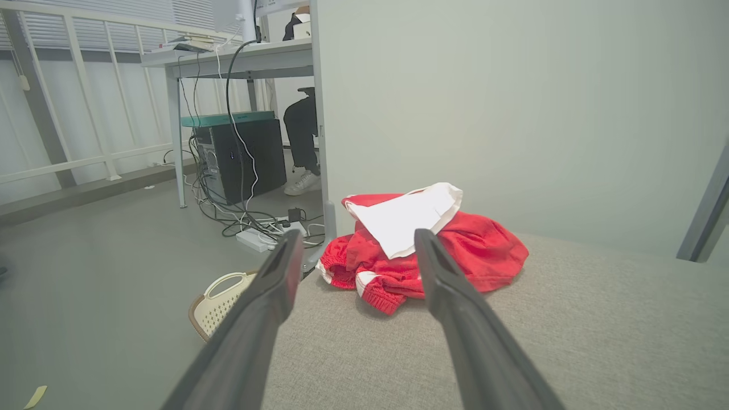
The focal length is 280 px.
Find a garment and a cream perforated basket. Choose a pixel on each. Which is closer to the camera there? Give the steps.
Garment: pixel (299, 115), depth: about 142.9 cm
Cream perforated basket: pixel (211, 306), depth: about 66.0 cm
Compare the depths: 66.0 < 142.9
Closer to the camera: cream perforated basket
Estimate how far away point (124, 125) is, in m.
1.656
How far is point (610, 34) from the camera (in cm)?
51.3
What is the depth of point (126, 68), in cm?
160.2
